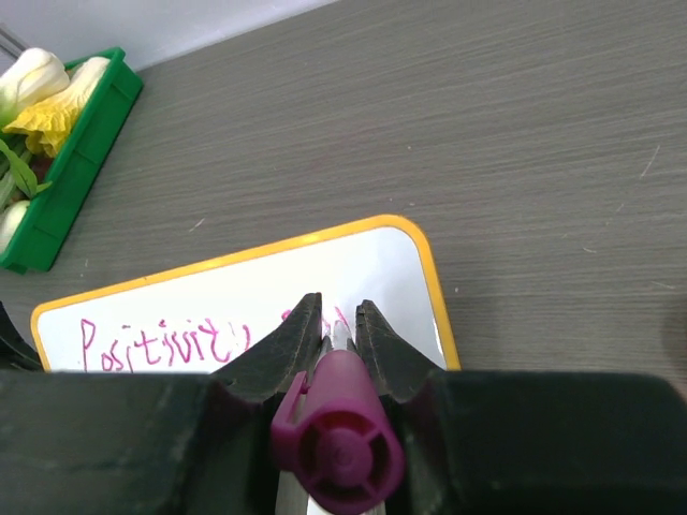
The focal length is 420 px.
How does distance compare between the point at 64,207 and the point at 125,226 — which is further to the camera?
the point at 64,207

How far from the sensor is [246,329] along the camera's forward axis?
0.781ft

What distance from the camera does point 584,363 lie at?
265 millimetres

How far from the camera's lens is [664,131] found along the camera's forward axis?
0.995ft

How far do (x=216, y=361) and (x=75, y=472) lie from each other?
0.23 metres

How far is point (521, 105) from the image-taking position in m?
0.36

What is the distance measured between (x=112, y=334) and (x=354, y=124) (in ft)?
0.98

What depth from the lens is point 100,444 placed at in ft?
0.10

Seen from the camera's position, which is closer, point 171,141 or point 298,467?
point 298,467

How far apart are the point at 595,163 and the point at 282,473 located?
33.7 cm

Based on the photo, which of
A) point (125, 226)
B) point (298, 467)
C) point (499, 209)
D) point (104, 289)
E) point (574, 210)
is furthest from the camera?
point (125, 226)

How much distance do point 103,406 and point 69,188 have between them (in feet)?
2.20

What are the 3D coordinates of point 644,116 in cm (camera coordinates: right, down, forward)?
(22.6, -10.6, 31.4)

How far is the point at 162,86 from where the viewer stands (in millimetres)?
652

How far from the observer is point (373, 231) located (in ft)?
0.66

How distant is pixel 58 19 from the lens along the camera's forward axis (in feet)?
2.22

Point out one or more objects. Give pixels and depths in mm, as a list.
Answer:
- purple marker [335,424]: 59 mm

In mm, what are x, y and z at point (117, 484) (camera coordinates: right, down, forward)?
(-16, 16, 29)
